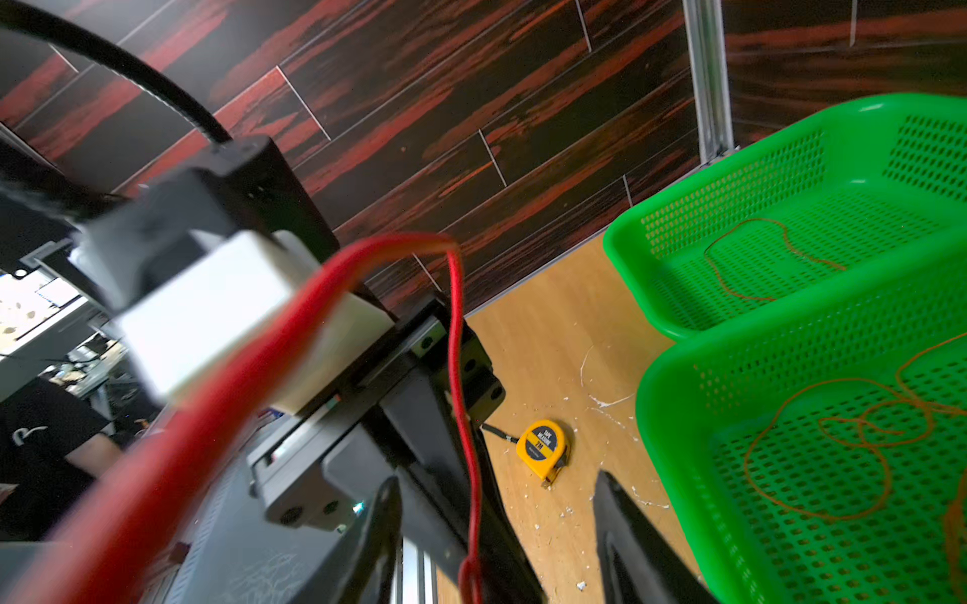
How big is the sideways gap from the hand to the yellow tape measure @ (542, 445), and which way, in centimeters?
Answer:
About 6.1 cm right, I think.
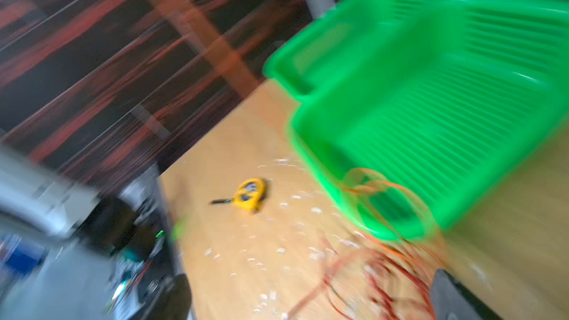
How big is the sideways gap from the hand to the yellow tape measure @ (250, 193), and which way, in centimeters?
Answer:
About 10.4 cm left, I think.
